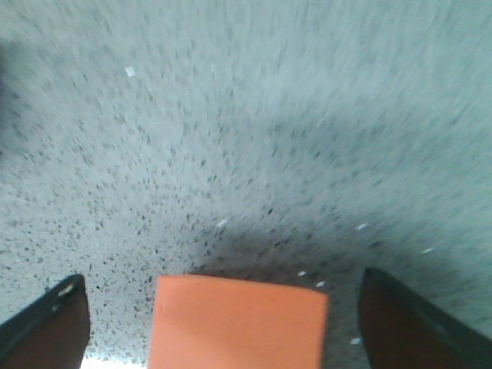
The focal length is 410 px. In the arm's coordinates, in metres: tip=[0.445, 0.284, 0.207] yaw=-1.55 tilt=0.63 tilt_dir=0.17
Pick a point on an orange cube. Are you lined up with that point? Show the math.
Orange cube: at (234, 339)
Spot straight below the gripper: (240, 302)
Error right in the image ≈ -0.003 m
Error up in the image ≈ -0.012 m
Image right, in the arm's axes = (cos(yaw), sin(yaw)) = (cos(-1.55), sin(-1.55)) = (0.021, -1.000)
Image up, in the arm's axes = (-sin(yaw), cos(yaw)) = (1.000, 0.021)
Move = error right × image right + error up × image up = -0.003 × (0.021, -1.000) + (-0.012) × (1.000, 0.021) = (-0.012, 0.003) m
New position = tip + move = (0.445, 0.284) + (-0.012, 0.003) = (0.433, 0.287) m
Distance to move = √((-0.012)² + 0.003²) = 0.012 m
Lined up (within 0.02 m)? 0.012 < 0.02, so yes
